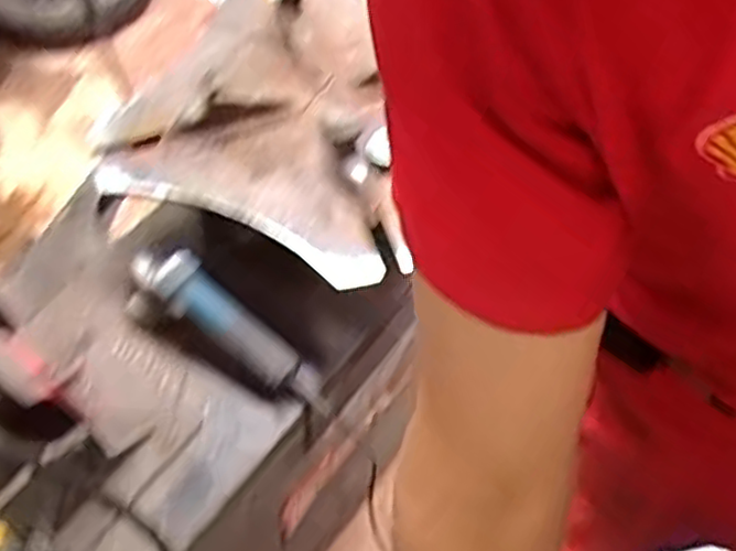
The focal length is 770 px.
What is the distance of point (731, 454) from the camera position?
0.54m

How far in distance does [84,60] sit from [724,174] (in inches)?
87.12

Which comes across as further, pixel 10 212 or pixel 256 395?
pixel 10 212

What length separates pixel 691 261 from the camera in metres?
0.31

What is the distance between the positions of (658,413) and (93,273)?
872 millimetres

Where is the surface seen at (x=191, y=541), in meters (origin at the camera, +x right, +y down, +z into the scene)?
(-0.209, 0.315, 0.916)

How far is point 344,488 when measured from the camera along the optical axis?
1300 millimetres

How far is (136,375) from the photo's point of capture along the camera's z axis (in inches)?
40.64

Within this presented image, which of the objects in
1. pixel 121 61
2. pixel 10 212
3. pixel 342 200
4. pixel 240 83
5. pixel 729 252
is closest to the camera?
pixel 729 252

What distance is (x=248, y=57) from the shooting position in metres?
1.14

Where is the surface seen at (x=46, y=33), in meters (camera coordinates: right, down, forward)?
(-0.930, -0.700, 2.241)

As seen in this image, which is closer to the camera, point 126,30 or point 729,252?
point 729,252

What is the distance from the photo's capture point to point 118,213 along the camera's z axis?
1510 mm

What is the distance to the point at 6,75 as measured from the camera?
2.17 m

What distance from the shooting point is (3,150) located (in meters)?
2.00

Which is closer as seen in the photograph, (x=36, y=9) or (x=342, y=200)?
(x=342, y=200)

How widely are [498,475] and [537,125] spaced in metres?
0.18

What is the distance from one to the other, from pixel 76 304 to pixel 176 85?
0.35 meters

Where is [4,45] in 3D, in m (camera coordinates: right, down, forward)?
(-1.053, -0.666, 2.244)

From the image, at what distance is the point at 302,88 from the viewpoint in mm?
1065

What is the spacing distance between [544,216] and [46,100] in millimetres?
2137

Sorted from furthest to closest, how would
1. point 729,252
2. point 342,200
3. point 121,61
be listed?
point 121,61, point 342,200, point 729,252

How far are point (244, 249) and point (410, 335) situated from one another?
0.29 meters
